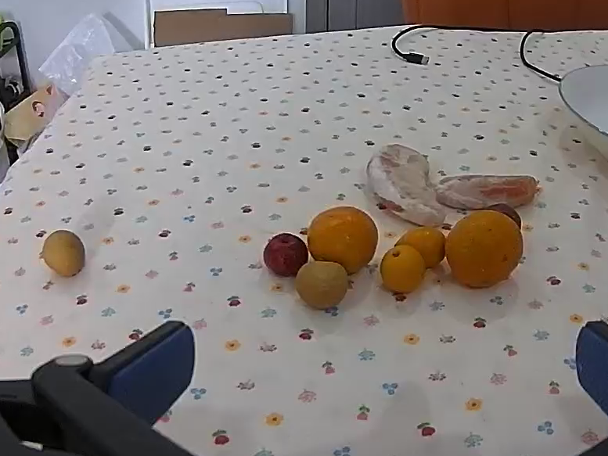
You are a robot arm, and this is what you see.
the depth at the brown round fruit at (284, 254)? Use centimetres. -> The image puts the brown round fruit at (284, 254) at a depth of 32.1 centimeters.
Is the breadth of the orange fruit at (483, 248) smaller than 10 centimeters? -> yep
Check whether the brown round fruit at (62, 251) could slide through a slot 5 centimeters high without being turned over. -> yep
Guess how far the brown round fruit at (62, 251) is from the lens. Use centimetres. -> In camera coordinates, the brown round fruit at (62, 251) has a depth of 30.3 centimeters.
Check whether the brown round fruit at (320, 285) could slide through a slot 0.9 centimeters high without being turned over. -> nope
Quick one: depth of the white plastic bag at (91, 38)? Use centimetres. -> The z-distance from the camera to the white plastic bag at (91, 38) is 158.3 centimeters.
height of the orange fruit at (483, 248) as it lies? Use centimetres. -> The orange fruit at (483, 248) rises 4.0 centimeters from the work surface.
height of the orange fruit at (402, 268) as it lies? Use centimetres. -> The orange fruit at (402, 268) rises 2.2 centimeters from the work surface.
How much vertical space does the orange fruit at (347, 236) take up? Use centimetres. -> The orange fruit at (347, 236) stands 3.2 centimeters high.
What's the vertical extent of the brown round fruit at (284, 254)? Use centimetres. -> The brown round fruit at (284, 254) rises 2.0 centimeters from the work surface.
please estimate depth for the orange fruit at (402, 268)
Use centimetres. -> Along the camera's viewing axis, the orange fruit at (402, 268) is 31.4 centimeters out.
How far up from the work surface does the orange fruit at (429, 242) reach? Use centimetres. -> As it sits, the orange fruit at (429, 242) is 1.9 centimeters tall.
